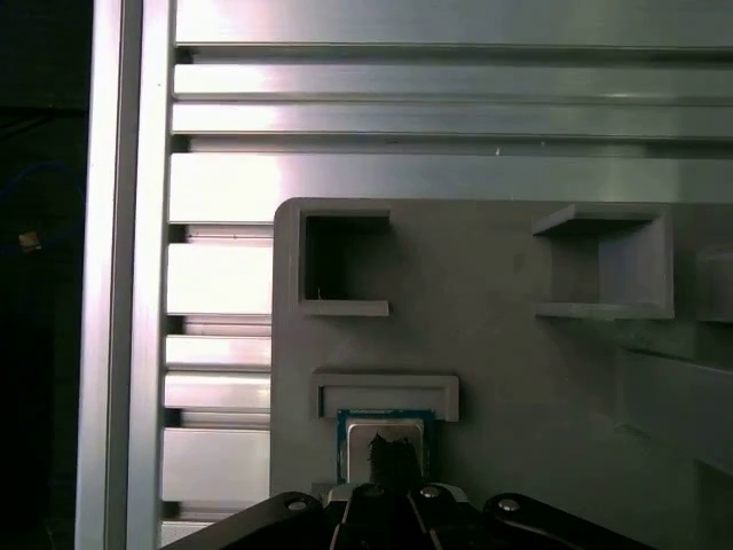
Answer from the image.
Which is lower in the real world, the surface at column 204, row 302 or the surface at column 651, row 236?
The surface at column 204, row 302
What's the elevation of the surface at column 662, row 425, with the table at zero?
Approx. 1.3 inches
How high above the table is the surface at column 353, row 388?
Approx. 0.6 inches
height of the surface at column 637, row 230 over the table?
Approx. 1.4 inches
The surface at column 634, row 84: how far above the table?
Approx. 0.0 inches
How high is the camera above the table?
Approx. 7.7 inches
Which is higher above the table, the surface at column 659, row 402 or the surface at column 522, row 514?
The surface at column 522, row 514
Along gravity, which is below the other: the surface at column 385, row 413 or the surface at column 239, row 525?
The surface at column 385, row 413
